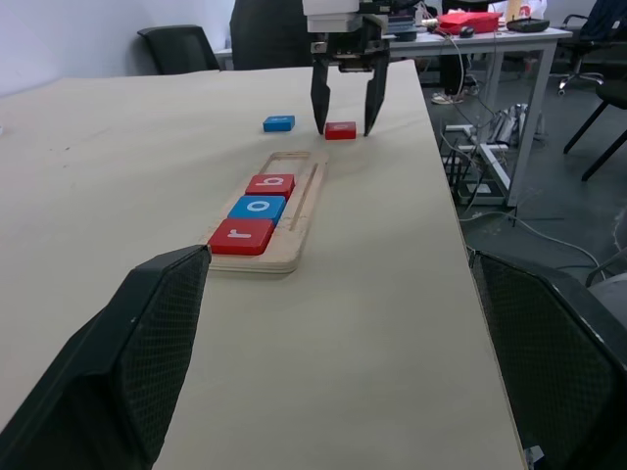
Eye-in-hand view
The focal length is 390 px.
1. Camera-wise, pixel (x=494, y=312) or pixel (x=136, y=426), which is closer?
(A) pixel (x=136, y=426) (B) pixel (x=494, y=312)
(A) pixel (x=136, y=426)
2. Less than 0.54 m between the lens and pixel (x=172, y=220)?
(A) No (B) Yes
(B) Yes
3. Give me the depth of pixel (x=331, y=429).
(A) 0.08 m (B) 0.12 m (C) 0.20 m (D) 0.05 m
(B) 0.12 m
